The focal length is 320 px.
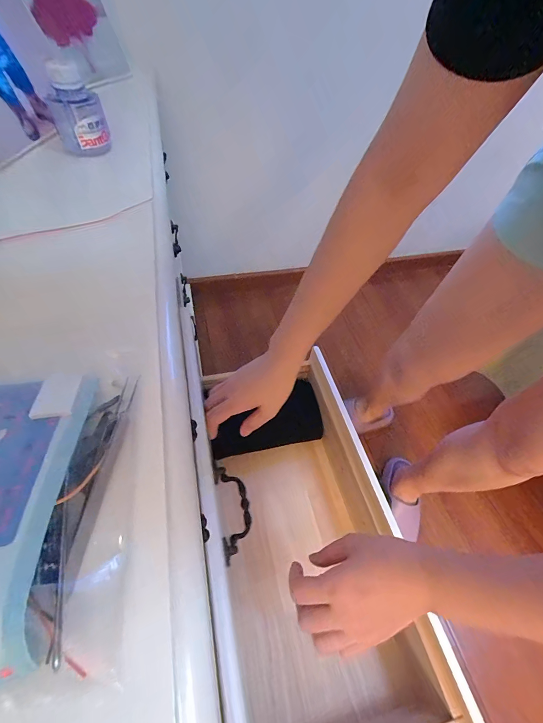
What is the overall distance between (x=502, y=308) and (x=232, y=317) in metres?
0.860

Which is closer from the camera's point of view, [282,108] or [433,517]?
[282,108]

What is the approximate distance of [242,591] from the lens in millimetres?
509

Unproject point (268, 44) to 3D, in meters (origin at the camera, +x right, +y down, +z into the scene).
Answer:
(-0.005, -0.505, 0.501)

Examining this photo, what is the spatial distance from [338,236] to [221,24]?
0.312 m

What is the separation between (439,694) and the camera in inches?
16.27

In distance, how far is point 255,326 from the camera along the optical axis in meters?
1.195

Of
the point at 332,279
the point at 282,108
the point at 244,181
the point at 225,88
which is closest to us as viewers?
the point at 332,279

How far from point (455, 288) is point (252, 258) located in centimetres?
69.8

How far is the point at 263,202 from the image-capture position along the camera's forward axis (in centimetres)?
83.2

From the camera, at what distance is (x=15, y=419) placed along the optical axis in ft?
0.547

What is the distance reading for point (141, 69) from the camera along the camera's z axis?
0.599 metres

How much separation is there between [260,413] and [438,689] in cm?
43.7

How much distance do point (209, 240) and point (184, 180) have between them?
23.6cm

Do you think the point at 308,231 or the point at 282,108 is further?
the point at 308,231

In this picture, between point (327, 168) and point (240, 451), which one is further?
point (327, 168)

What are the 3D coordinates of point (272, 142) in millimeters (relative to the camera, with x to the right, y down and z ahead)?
(3, -469, 674)

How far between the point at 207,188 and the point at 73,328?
0.490 meters

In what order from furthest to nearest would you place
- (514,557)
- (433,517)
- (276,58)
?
(433,517) > (276,58) > (514,557)

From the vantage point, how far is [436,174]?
278 mm

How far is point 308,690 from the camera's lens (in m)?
0.435

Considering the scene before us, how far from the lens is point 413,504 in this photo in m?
0.756

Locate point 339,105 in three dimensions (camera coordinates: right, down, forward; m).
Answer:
(0.159, -0.602, 0.741)
